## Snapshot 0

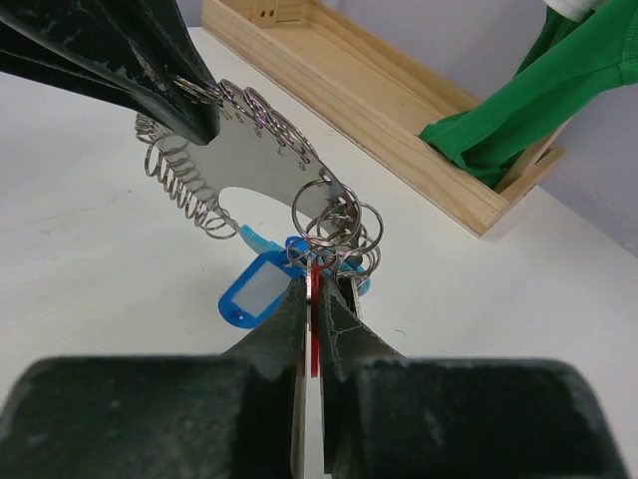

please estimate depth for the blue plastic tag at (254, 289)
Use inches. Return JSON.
{"answer_in": 6.3}
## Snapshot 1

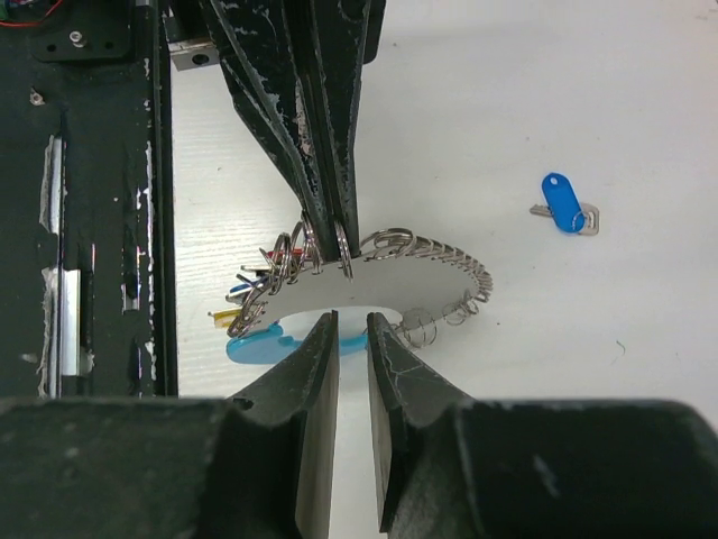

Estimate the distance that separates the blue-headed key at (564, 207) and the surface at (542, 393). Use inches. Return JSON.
{"answer_in": 5.3}
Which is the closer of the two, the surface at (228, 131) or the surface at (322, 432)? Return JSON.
{"answer": "surface at (322, 432)"}
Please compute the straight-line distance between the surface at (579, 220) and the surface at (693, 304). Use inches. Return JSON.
{"answer_in": 4.1}
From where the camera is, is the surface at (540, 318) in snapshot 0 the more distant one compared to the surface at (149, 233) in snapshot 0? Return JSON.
{"answer": true}
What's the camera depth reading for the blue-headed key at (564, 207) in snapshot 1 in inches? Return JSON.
{"answer_in": 12.7}
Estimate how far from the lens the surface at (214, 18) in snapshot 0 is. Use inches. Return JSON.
{"answer_in": 24.5}
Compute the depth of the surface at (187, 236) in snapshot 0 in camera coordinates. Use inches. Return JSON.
{"answer_in": 13.9}
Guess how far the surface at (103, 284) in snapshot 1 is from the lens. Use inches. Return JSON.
{"answer_in": 11.5}
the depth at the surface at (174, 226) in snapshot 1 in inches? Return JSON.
{"answer_in": 12.0}
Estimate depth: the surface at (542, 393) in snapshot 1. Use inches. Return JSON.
{"answer_in": 11.7}
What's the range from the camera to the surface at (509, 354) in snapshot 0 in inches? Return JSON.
{"answer_in": 14.0}
